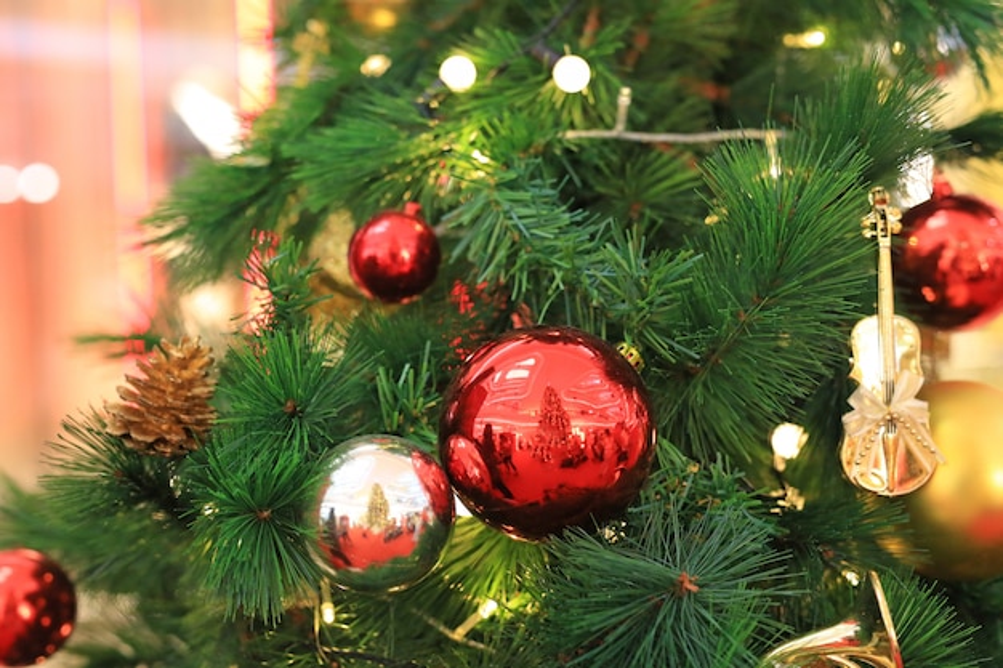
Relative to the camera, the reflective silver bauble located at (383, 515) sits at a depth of 66 cm.
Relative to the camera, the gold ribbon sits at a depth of 73 cm.
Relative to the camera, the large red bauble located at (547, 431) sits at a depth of 66 cm.
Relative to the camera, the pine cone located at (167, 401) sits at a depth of 73 cm.
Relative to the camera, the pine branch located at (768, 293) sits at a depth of 69 cm.
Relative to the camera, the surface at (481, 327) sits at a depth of 84 cm.
